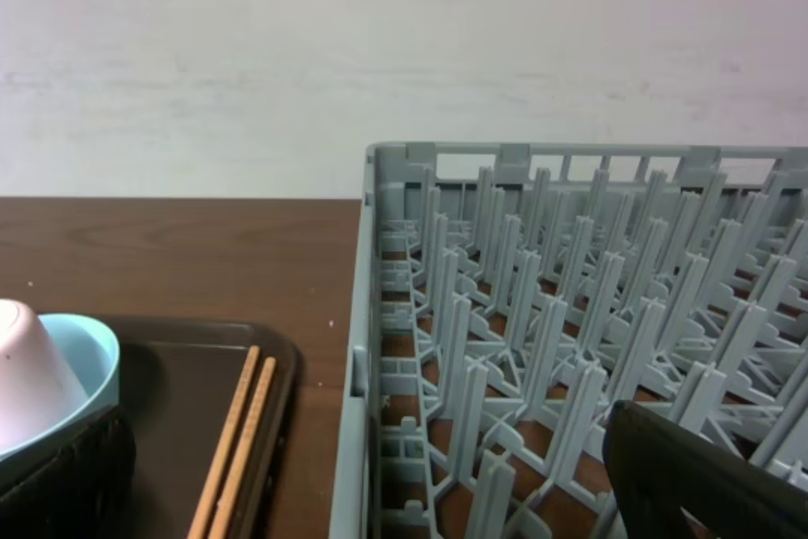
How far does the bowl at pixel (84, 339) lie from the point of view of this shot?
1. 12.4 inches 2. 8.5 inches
1.
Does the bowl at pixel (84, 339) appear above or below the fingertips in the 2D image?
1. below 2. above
2.
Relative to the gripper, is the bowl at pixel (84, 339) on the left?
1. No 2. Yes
2.
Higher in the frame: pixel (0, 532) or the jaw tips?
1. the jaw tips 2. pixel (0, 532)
1.
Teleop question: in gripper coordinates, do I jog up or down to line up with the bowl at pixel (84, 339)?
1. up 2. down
2.
